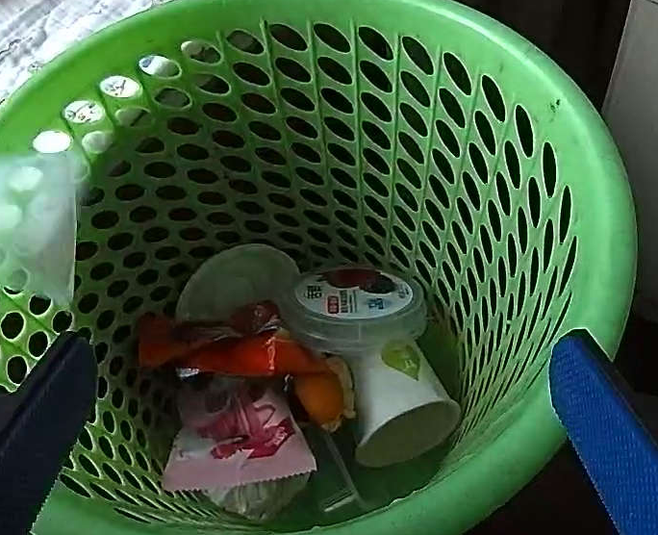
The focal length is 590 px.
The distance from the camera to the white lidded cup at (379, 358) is 35.1 cm.
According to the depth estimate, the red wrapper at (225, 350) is 32.6 cm from the camera.
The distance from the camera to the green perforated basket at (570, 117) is 20.6 cm.
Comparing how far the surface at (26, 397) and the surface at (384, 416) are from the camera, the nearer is the surface at (26, 397).
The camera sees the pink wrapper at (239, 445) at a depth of 30.4 cm.
